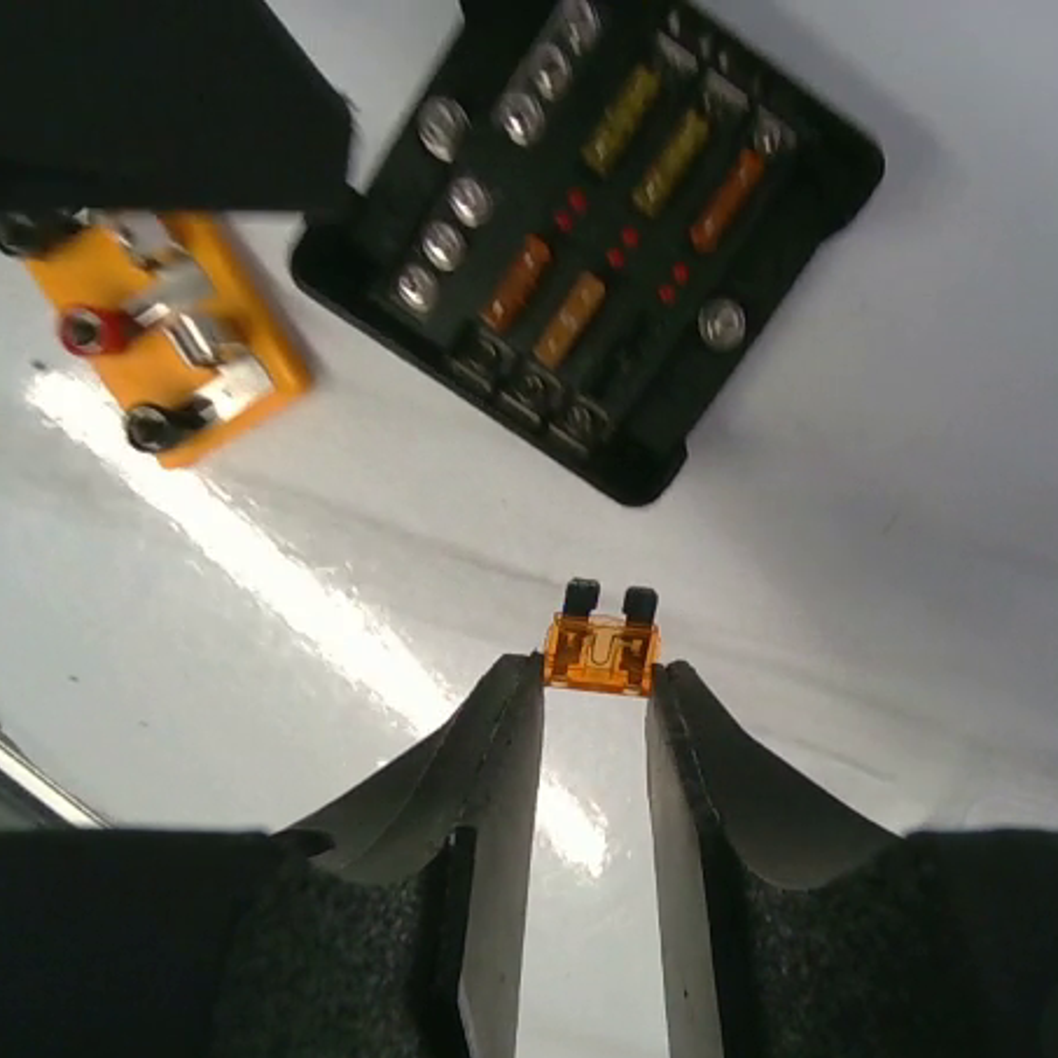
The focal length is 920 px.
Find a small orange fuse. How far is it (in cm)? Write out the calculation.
Location: (596, 652)
Edge pixels: (550, 629), (656, 646)
Apparent span = √((656 - 550)² + (646 - 629)²) = 107 px
True span ≈ 1.8 cm
Distance = focal length · true span / apparent span = 920 · 1.8 / 107 = 15.5 cm
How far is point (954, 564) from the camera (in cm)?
22.5
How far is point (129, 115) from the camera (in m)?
0.084
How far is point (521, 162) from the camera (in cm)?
17.5
